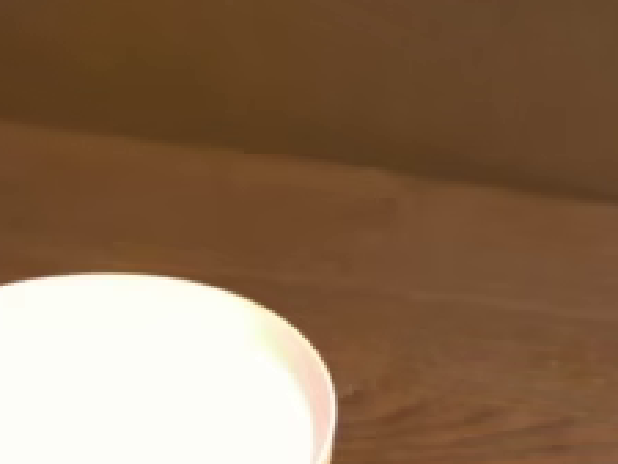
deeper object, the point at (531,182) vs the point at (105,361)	The point at (531,182)
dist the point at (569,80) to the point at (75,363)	0.355 metres
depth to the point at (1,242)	0.510 metres
